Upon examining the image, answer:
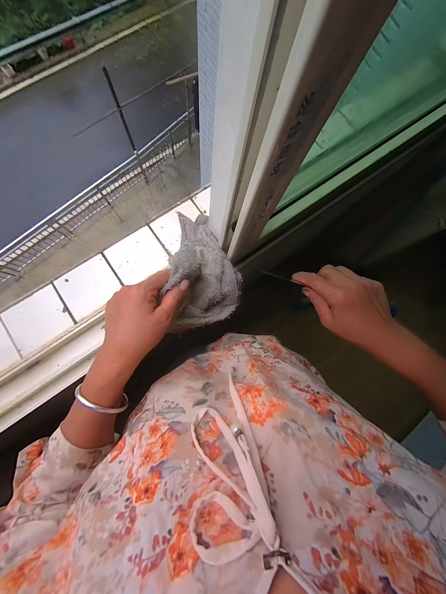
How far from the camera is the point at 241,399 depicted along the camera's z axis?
0.725 feet

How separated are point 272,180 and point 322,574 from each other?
0.258 m

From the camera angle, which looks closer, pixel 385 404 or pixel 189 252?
pixel 189 252

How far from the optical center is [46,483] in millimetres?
234

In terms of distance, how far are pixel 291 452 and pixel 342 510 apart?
0.043 metres

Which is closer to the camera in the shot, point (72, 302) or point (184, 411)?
point (184, 411)

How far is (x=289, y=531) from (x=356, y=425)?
0.119 m

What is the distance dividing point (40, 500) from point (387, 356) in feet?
1.389

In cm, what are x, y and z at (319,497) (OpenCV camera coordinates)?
(6.8, 14.2, 15.1)

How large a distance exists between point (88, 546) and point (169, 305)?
20.3 cm

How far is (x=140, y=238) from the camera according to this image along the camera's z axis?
41.0 centimetres

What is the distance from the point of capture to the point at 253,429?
0.638 feet

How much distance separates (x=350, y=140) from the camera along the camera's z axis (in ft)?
1.304

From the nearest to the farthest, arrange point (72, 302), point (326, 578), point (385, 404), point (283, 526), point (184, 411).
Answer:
point (326, 578) < point (283, 526) < point (184, 411) < point (72, 302) < point (385, 404)

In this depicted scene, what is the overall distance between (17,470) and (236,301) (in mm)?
356

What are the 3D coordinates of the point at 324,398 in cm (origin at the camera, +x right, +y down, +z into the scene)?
(10.9, 11.0, 23.1)

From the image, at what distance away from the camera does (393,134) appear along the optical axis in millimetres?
405

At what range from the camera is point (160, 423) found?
209 mm

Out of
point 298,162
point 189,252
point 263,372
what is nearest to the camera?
point 298,162

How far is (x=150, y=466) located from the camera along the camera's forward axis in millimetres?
180

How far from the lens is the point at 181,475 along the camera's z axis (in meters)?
0.169

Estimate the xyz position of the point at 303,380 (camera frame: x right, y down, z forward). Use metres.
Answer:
(0.095, 0.101, 0.256)

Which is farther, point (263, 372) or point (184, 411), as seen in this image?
point (263, 372)
